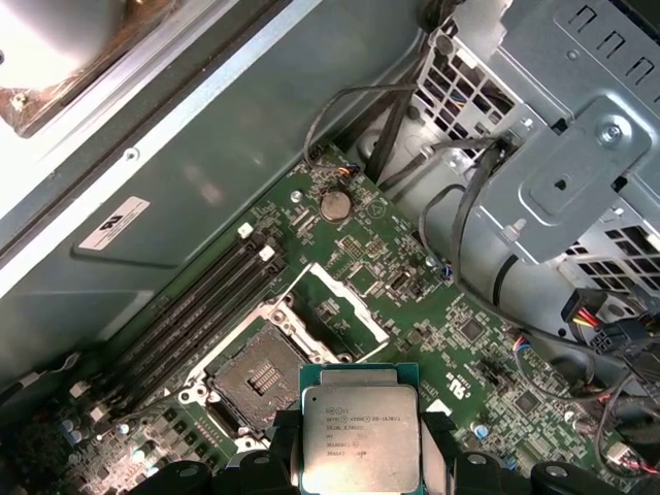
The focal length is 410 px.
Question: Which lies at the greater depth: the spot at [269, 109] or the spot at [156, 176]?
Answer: spot at [269, 109]

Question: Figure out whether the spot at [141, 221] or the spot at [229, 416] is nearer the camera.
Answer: spot at [141, 221]

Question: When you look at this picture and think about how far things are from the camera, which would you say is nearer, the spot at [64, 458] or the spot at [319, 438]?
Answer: spot at [319, 438]

